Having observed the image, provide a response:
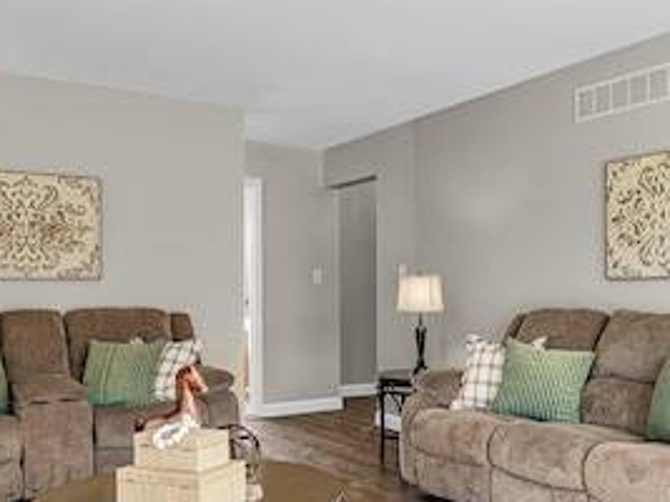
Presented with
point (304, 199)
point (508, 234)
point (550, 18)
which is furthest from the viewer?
point (304, 199)

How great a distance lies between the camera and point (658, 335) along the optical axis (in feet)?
11.9

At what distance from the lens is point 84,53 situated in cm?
458

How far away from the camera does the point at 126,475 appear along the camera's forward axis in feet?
7.27

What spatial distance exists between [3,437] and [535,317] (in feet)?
9.38

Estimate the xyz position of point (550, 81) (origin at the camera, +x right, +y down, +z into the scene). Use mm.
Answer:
(1321, -1010, 4694)

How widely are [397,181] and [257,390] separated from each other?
2.22 meters

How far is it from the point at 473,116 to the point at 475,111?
0.13 feet

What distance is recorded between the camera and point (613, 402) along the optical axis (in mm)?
3570

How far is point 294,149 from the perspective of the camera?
23.4ft

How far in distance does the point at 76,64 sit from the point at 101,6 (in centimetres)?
102

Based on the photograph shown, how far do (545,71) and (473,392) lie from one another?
2019mm

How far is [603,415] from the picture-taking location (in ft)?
11.8

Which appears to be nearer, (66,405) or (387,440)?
(66,405)

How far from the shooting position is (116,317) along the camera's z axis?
499 cm

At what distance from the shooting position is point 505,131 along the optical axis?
16.6 feet

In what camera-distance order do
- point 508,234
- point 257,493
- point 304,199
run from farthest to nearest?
point 304,199 > point 508,234 > point 257,493

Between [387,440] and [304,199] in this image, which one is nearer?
[387,440]

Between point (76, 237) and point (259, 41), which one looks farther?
point (76, 237)

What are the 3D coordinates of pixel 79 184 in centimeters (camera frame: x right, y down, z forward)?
(-159, -39, 513)

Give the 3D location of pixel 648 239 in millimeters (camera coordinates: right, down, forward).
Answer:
(1656, -55, 3943)

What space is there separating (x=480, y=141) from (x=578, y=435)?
102 inches

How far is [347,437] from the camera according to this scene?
18.7 feet
